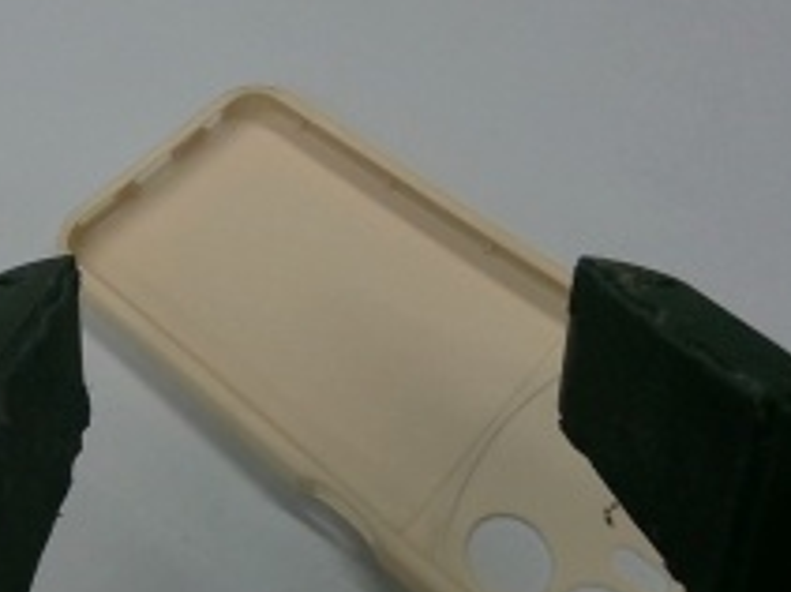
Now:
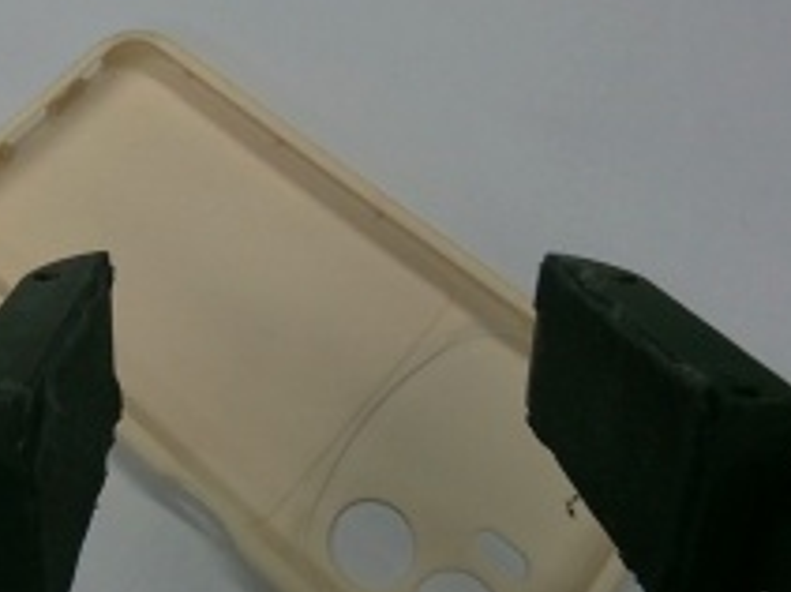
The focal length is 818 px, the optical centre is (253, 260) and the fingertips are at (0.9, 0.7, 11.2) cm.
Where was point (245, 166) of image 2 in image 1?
[361, 207]
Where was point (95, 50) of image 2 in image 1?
[218, 102]
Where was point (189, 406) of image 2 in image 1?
[320, 423]
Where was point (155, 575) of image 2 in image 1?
[290, 586]
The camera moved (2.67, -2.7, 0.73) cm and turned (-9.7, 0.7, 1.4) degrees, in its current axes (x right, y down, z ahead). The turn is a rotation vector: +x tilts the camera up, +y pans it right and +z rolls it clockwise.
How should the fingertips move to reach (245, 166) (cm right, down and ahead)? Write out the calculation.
Match in image 1: (361, 207)
Lens distortion: small
With the camera's turn undone = (361, 207) rotated by (9.7, -0.7, -1.4) degrees = (350, 63)
Disparity in x = 350 - 245 = 105 px
Pixels from centre = 350 - 253 = 97 px
Depth = (focal length * move right - pixels from centre * move ahead) / disparity = (818 * 2.67 - 97 * 0.73) / 105 = (2184.06 - 70.81) / 105 = 2113.25 / 105 = 20.1 cm
Right of the camera = (x - centre x) * depth / focal length = (245 - 253) * 20.1 / 818 = -0.2 cm
Down from the camera = (y - centre y) * depth / focal length = (166 - 260) * 20.1 / 818 = -2.3 cm
From the fingertips = (right, down, depth) - fingertips = (-0.2, -2.3, 20.1) - (0.9, 0.7, 11.2) = (-1.1, -3.0, 8.9) cm
Between the fingers? no
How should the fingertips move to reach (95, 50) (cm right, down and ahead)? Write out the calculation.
Match in image 1: (218, 102)
Lens distortion: small
With the camera's turn undone = (218, 102) rotated by (9.7, -0.7, -1.4) degrees = (200, -47)
Disparity in x = 200 - 95 = 105 px
Pixels from centre = 200 - 253 = -53 px
Depth = (focal length * move right - pixels from centre * move ahead) / disparity = (818 * 2.67 - (-53) * 0.73) / 105 = (2184.06 - (-38.69)) / 105 = 2222.75 / 105 = 21.2 cm
Right of the camera = (x - centre x) * depth / focal length = (95 - 253) * 21.2 / 818 = -4.1 cm
Down from the camera = (y - centre y) * depth / focal length = (50 - 260) * 21.2 / 818 = -5.4 cm
From the fingertips = (right, down, depth) - fingertips = (-4.1, -5.4, 21.2) - (0.9, 0.7, 11.2) = (-5.0, -6.1, 10.0) cm
Between the fingers? no
